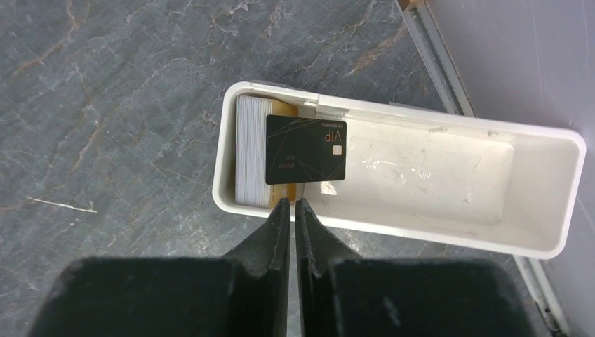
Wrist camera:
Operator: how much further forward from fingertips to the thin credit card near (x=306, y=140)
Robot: Close to 0.094 meters.
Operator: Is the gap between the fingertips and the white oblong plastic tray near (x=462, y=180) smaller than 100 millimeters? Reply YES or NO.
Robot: NO
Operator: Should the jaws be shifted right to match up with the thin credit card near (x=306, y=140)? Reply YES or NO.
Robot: YES
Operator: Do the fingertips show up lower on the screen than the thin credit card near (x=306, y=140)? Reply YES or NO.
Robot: YES.
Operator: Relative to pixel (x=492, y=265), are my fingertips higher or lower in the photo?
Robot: In the photo, the fingertips appear higher than pixel (x=492, y=265).
